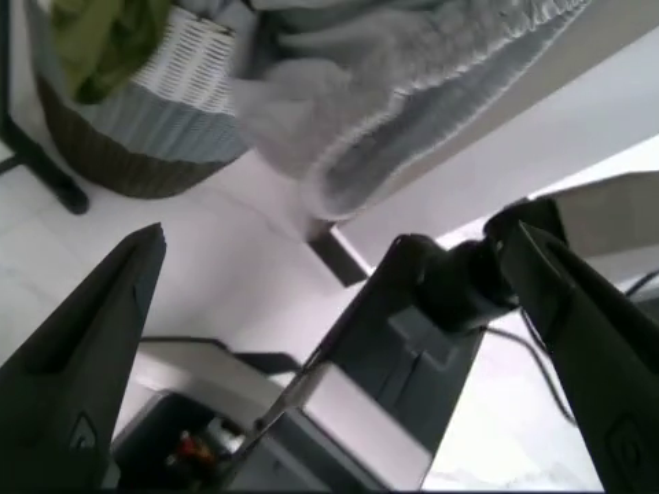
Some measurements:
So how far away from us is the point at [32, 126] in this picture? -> 0.780 m
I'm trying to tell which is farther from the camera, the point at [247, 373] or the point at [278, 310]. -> the point at [278, 310]
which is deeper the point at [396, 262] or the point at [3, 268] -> the point at [3, 268]
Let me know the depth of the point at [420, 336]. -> 0.486 m
